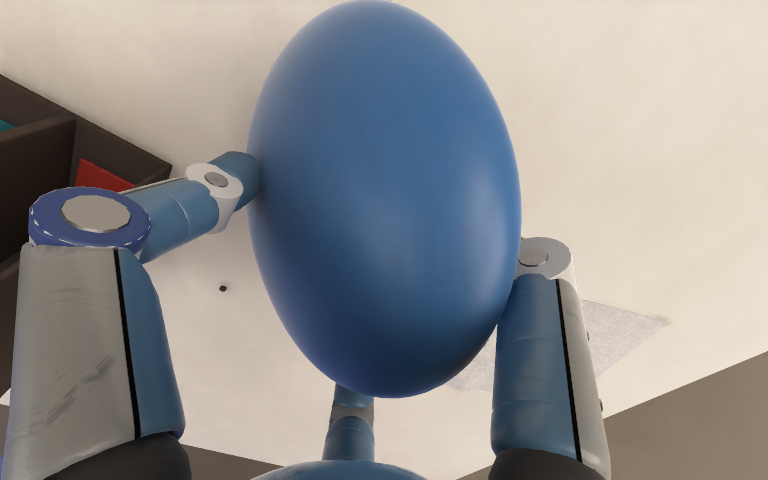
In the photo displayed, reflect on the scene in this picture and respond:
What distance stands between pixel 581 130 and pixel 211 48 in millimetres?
242

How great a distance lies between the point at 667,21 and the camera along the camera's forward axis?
0.557ft

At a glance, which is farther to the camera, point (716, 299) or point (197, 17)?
point (716, 299)

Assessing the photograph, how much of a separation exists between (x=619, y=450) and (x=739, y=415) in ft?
1.54

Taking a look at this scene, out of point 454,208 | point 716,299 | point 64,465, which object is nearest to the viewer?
point 64,465

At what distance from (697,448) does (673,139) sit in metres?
1.69

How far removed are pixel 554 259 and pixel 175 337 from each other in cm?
38.9

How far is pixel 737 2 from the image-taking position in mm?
165

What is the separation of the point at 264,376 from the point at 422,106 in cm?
40.6

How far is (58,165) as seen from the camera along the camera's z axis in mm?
199

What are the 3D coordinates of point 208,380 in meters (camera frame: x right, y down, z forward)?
(-0.226, 0.181, 0.382)

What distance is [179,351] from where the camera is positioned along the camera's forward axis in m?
0.35

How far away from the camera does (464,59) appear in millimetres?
71

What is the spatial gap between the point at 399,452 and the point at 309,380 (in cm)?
26.9

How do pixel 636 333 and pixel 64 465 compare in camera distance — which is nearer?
pixel 64 465

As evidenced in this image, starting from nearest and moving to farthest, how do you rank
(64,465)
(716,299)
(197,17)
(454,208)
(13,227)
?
(64,465) → (454,208) → (197,17) → (13,227) → (716,299)

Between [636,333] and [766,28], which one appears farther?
[636,333]

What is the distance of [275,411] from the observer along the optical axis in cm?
43.3

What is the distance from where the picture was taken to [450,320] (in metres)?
0.07

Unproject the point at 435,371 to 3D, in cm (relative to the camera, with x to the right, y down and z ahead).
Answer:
(1.3, 3.3, 7.4)

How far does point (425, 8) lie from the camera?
0.541ft

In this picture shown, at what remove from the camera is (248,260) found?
268 millimetres

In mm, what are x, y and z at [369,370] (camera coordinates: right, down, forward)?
(-4, 36, 82)
